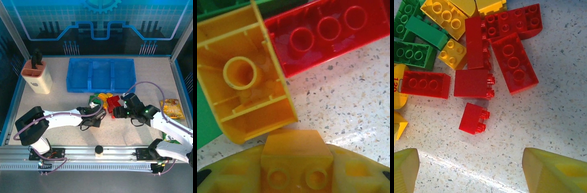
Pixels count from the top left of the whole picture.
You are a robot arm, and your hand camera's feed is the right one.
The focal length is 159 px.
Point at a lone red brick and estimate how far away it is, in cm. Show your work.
Position in the image: (473, 118)
Edges: (470, 133), (479, 106)
Apparent size = sqrt((479 - 470)**2 + (133 - 106)**2) = 28 px
Physical size ~ 3.1 cm
Distance from the camera = focal length * physical size / apparent size = 159 * 3.1 / 28 = 17.6 cm
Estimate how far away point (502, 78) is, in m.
0.200
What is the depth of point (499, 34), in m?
0.190
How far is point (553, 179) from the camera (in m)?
0.062
